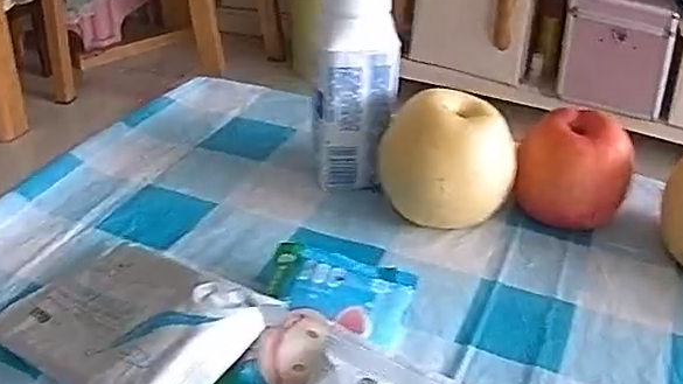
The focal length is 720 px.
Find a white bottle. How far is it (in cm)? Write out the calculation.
Position in the image: (355, 83)
Endpoints: (312, 77), (399, 81)
Size in the image = sqrt((399 - 312)^2 + (81 - 77)^2) = 87 px
Actual size ≈ 5.2 cm
Distance = focal length * actual size / size in the image = 720 * 5.2 / 87 = 43.0 cm
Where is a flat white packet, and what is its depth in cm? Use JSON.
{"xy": [125, 346], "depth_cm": 29.8}
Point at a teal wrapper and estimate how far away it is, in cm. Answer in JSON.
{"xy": [333, 279], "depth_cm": 34.8}
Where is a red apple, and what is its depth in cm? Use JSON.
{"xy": [573, 168], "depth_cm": 38.8}
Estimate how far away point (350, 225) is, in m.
0.428
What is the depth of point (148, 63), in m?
1.818
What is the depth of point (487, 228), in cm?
42.2
